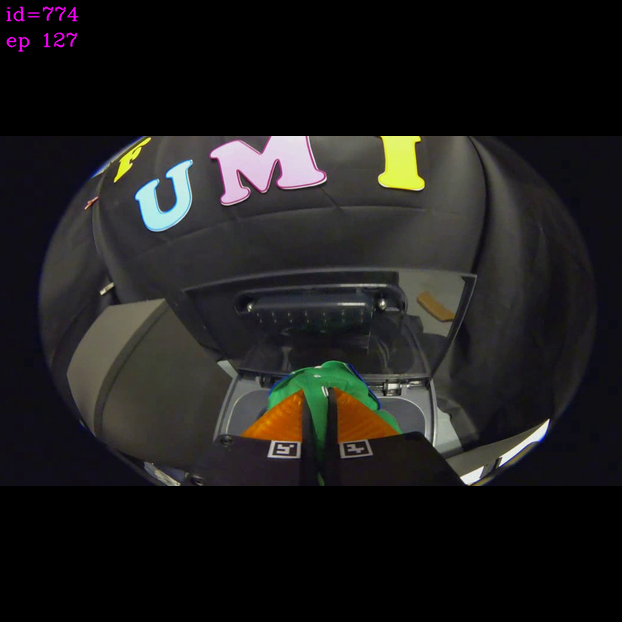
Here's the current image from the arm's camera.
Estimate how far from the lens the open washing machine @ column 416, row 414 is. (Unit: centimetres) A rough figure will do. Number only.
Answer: 25
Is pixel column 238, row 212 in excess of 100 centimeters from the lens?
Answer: No
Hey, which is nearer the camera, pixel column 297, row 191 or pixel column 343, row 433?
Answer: pixel column 343, row 433
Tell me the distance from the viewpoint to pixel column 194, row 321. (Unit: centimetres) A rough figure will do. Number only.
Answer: 90
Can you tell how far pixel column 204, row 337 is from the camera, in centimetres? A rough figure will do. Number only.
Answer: 99
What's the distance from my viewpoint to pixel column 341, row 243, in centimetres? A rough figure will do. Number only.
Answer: 60
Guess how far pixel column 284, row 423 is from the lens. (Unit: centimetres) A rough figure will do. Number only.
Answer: 9
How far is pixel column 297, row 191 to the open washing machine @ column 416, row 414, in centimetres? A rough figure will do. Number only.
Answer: 72
